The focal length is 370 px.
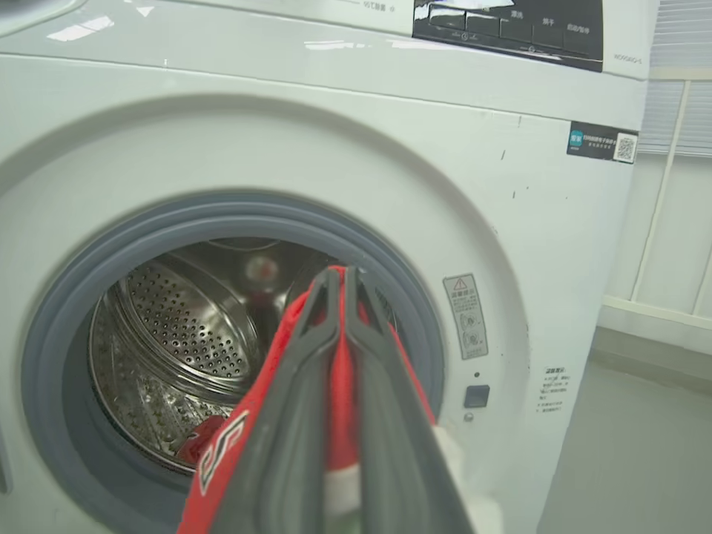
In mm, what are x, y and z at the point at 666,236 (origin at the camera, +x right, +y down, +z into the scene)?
(1395, -138, 1620)

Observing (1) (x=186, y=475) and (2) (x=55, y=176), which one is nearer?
(2) (x=55, y=176)

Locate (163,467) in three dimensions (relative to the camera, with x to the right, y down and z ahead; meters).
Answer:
(-0.209, 0.218, 0.391)

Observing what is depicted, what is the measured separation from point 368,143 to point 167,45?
13.8 centimetres

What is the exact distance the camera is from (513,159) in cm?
27.1

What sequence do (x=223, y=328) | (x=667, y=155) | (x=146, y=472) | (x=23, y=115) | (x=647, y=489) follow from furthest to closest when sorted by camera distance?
(x=667, y=155) > (x=647, y=489) > (x=223, y=328) > (x=146, y=472) > (x=23, y=115)

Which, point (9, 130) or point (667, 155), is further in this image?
point (667, 155)

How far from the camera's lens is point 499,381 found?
347mm

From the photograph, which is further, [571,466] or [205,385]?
[571,466]

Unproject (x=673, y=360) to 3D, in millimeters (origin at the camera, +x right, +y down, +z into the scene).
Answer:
(1318, 390, 1499)

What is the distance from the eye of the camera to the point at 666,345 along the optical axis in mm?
1627

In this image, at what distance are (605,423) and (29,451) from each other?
1.336 meters

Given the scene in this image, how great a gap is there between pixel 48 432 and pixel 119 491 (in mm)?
87

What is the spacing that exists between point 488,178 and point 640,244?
72.70 inches

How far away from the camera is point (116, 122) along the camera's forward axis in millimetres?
222

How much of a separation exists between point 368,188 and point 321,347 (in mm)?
209

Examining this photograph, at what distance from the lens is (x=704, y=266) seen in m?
1.592

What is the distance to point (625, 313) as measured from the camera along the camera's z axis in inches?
67.14

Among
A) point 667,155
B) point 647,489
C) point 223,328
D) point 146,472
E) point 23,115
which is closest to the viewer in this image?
point 23,115

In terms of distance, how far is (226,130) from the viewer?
0.241 m

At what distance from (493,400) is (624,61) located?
306mm

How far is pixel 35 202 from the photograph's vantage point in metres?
0.232

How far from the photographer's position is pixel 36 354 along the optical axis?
0.847 ft
